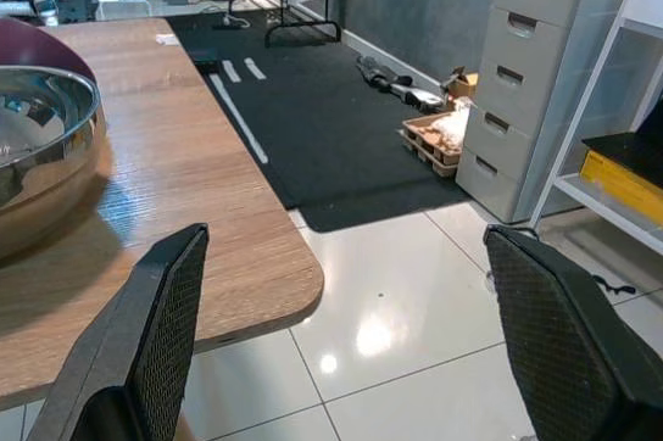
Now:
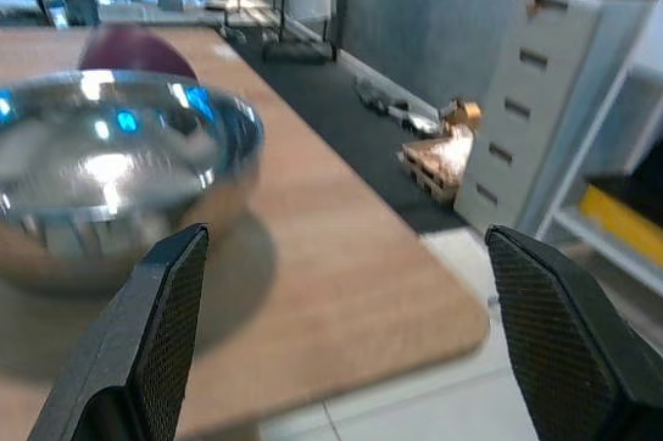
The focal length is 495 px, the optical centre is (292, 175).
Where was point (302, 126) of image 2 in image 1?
[214, 106]
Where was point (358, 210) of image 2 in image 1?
[234, 185]
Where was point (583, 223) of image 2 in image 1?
[584, 189]
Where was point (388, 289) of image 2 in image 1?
[227, 261]
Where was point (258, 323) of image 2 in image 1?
[78, 300]
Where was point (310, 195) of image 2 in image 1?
[189, 174]
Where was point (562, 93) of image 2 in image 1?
[552, 55]
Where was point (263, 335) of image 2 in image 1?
[78, 311]
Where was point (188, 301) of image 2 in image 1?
on the gripper
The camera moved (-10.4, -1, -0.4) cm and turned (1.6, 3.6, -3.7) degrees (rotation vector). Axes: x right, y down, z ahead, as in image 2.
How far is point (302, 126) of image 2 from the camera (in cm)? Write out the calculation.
Same point in image 1: (214, 106)
Lens distortion: small
Without the rotation = (214, 106) rotated by (-1.6, -3.6, 3.7) degrees = (186, 113)
Parallax in x = 186 - 302 = -116 px
Pixels from centre = 186 - 292 = -106 px
Depth = (focal length × move right - pixels from centre × move ahead) / parallax = (495 × (-10.4) - (-106) × (-0.4)) / (-116) = (-5148 - 42.4) / (-116) = -5190.4 / (-116) = 44.7 cm
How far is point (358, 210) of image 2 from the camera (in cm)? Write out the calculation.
Same point in image 1: (234, 185)
Lens distortion: small
Without the rotation = (234, 185) rotated by (-1.6, -3.6, 3.7) degrees = (201, 194)
Parallax in x = 201 - 358 = -157 px
Pixels from centre = 201 - 292 = -91 px
Depth = (focal length × move right - pixels from centre × move ahead) / parallax = (495 × (-10.4) - (-91) × (-0.4)) / (-157) = (-5148 - 36.4) / (-157) = -5184.4 / (-157) = 33.0 cm
